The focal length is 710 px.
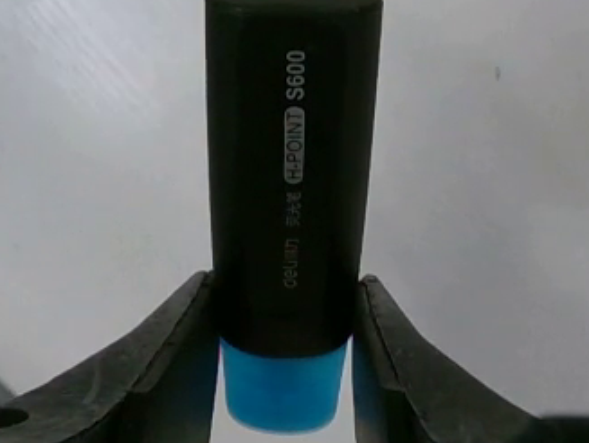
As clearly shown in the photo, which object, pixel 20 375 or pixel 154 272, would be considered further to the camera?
pixel 20 375

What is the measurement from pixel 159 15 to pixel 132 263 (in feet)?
0.34

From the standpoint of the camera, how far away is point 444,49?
0.24 m

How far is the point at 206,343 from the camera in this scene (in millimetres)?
122

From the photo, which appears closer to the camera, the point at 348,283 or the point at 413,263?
the point at 348,283

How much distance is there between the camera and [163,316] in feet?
0.38

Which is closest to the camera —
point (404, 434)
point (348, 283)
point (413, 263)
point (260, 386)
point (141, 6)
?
point (404, 434)

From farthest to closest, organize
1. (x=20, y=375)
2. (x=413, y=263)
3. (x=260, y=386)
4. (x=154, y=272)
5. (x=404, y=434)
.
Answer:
(x=20, y=375) → (x=154, y=272) → (x=413, y=263) → (x=260, y=386) → (x=404, y=434)

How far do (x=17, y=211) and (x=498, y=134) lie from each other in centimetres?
19.5

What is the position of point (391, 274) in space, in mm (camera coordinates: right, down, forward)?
(38, 21, 278)

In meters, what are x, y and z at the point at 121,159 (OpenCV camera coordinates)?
(-0.068, -0.024, 0.278)

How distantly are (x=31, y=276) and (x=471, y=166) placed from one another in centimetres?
18.9

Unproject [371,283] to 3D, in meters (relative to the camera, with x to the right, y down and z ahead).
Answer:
(0.015, 0.012, 0.137)

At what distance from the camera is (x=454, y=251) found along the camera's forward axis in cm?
27.0

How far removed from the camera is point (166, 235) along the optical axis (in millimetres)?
288

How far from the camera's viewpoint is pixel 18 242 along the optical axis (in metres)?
0.30

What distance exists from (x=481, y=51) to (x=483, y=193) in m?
0.05

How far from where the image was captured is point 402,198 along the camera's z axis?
266mm

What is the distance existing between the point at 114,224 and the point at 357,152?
0.653 feet

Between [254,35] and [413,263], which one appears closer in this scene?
[254,35]

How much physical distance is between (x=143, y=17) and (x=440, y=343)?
171 millimetres

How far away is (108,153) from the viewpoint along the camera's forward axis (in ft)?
0.91

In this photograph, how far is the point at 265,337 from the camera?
4.20 inches
